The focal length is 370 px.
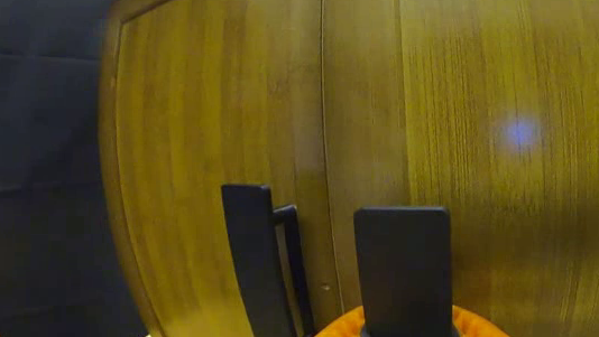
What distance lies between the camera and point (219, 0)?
19.6 cm

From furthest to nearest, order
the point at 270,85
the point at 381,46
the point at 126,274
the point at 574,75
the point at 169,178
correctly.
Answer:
the point at 126,274 > the point at 169,178 > the point at 270,85 > the point at 381,46 > the point at 574,75

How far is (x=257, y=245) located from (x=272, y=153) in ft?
0.178

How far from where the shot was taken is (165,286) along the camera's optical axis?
0.879 feet

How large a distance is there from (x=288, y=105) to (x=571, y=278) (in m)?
0.156

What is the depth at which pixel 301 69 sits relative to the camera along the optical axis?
16.4 cm

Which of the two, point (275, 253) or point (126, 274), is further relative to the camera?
point (126, 274)

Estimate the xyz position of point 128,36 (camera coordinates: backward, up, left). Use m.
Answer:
(-0.255, 0.114, 0.149)

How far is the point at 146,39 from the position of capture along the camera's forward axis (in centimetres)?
23.9

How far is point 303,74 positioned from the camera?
0.164 meters

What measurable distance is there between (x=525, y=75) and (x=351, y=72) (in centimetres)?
7.2

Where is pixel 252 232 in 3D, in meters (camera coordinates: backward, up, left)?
(-0.156, -0.031, 0.021)

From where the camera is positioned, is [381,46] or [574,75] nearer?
[574,75]

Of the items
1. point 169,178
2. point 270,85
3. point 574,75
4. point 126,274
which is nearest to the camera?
point 574,75

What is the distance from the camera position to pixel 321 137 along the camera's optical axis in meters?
0.162

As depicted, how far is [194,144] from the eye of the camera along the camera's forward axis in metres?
0.217

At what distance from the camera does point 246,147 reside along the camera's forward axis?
19.3cm

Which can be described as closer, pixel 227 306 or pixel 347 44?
pixel 347 44

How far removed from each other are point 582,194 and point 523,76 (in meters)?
0.057

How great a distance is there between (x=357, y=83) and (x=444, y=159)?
0.052 m

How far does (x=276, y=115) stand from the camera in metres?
0.178

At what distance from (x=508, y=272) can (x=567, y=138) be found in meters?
0.067

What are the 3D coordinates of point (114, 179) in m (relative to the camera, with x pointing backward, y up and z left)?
(-0.281, -0.013, 0.161)
